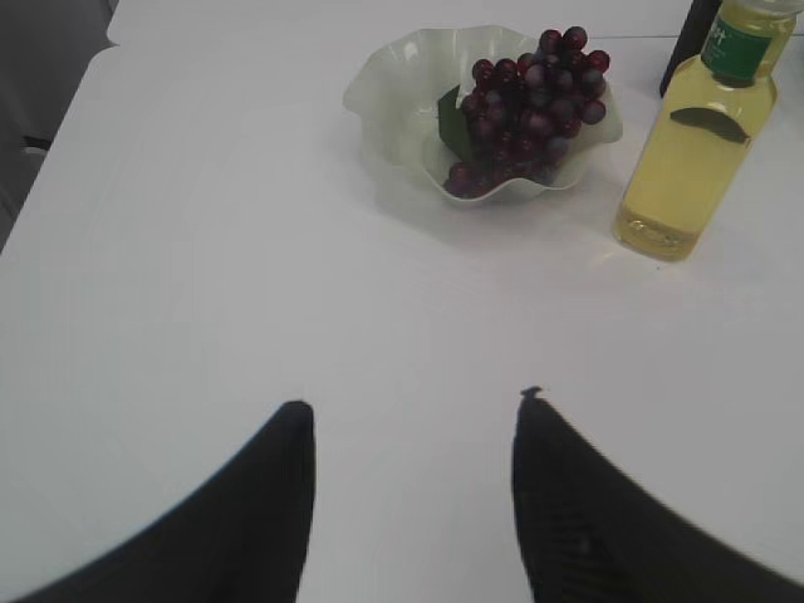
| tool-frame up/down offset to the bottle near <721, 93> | 4.5 centimetres up. |
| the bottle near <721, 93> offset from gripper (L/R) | 17.8 centimetres right. |
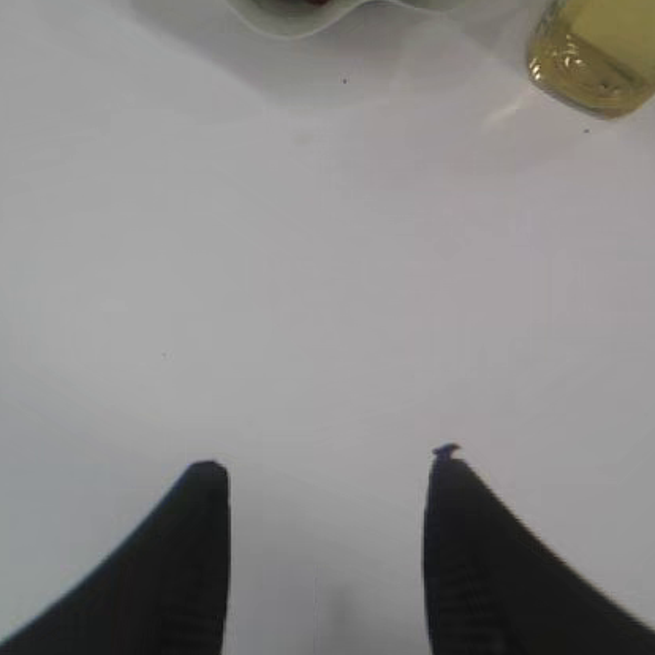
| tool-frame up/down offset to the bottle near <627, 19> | 6.9 centimetres up. |
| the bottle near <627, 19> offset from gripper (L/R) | 12.1 centimetres right. |
